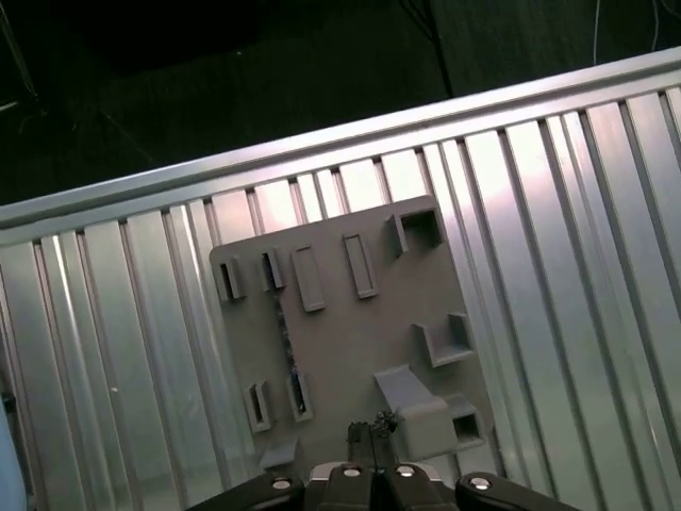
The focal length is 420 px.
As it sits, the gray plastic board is 14.3 centimeters tall.
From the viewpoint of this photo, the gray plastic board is 36.9 centimeters away.
